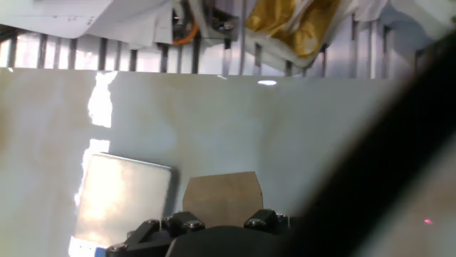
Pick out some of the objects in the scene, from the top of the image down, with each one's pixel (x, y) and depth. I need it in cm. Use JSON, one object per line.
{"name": "gold foil bag", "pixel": [271, 18], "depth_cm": 39.3}
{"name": "metal rack", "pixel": [362, 50], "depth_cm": 40.8}
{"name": "silver rectangular box", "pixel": [118, 194], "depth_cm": 39.5}

